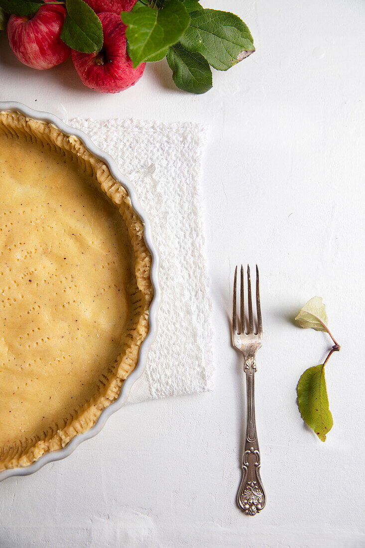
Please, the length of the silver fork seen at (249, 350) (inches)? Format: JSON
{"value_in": 7.6}
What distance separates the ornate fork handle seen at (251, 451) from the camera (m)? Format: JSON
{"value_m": 0.389}
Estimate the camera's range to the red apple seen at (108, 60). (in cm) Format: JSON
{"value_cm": 36.5}
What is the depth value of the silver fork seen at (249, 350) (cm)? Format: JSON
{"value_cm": 39.1}
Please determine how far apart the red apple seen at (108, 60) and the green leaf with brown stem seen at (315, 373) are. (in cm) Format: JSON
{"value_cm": 28.8}
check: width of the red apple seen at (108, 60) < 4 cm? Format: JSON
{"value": false}
